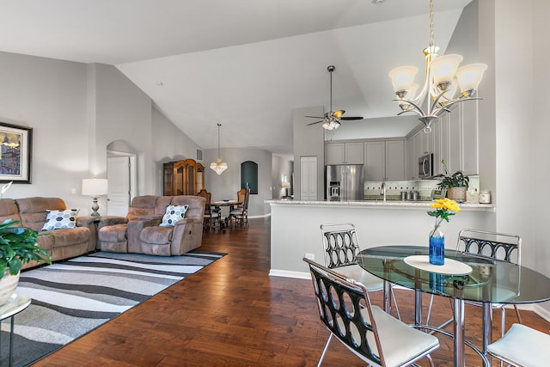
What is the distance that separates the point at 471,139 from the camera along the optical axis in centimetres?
298

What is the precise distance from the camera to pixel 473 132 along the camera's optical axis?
2926 millimetres

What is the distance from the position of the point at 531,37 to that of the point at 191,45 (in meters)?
4.17

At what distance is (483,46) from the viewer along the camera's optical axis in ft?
8.90

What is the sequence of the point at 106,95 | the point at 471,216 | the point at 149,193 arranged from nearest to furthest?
the point at 471,216 → the point at 106,95 → the point at 149,193

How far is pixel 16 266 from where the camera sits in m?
1.46

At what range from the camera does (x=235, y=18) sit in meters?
3.15

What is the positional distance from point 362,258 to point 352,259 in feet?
2.23

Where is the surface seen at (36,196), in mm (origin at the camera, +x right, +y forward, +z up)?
(-4129, 4375, -223)

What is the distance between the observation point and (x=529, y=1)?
2.43 metres

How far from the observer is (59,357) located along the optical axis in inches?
69.2

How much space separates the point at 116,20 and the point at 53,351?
3.46 metres

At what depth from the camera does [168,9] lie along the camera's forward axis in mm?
2887

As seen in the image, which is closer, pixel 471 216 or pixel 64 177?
pixel 471 216

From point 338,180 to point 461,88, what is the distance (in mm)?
4278

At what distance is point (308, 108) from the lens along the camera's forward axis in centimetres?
624

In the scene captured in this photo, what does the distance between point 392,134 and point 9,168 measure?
7.84 metres

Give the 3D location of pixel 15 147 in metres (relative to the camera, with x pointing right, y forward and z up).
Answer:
(-4.22, 4.11, 0.59)

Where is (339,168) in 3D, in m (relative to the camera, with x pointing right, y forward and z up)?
(1.54, 6.07, 0.35)

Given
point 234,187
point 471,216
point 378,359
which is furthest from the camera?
point 234,187

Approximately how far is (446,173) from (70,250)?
583cm

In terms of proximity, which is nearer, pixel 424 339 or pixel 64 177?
pixel 424 339

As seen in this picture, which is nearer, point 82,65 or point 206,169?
point 82,65
